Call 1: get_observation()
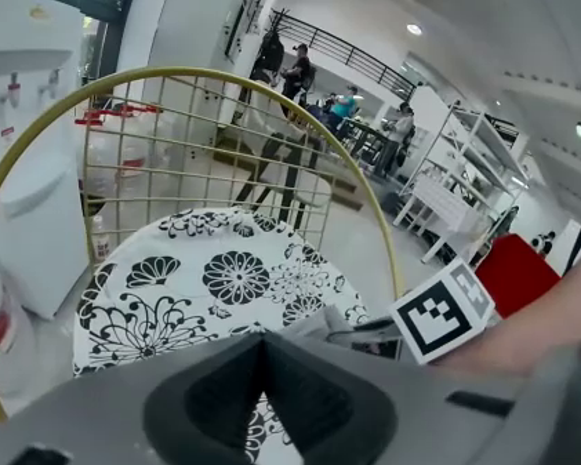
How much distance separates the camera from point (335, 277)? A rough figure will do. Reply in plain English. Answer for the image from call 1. About 15 inches.
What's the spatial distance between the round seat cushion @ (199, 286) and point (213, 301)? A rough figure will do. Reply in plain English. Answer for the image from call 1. Straight line: 1 inch.
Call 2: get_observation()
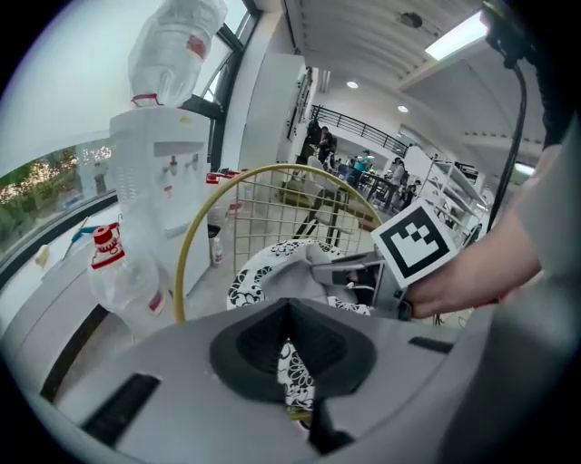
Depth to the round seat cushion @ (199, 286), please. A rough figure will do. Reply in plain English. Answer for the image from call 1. Somewhere near 10 inches.
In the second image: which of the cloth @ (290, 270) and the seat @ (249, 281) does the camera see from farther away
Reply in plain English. Looks like the seat.
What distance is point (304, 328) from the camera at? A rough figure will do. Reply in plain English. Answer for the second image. Maybe 3 inches.
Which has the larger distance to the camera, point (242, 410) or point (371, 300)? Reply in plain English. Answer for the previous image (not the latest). Point (371, 300), it's more distant.
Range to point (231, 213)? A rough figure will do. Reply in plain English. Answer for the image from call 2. It's roughly 45 inches from the lens.
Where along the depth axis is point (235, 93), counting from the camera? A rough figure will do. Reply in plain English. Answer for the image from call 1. Its depth is about 77 inches.
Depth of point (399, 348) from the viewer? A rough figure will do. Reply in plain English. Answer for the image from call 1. Point (399, 348) sits about 7 inches away.
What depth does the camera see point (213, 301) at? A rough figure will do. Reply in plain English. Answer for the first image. Depth: 10 inches.
